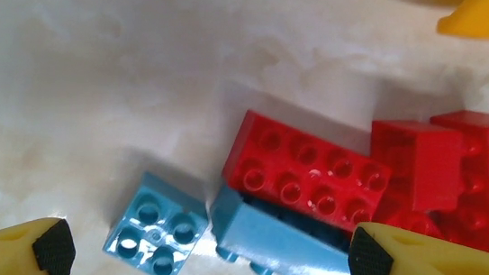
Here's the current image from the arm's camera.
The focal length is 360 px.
required lateral move for the red brick @ 309,176 ... right
distance camera to the red brick @ 309,176 (centimeters) ... 14.3
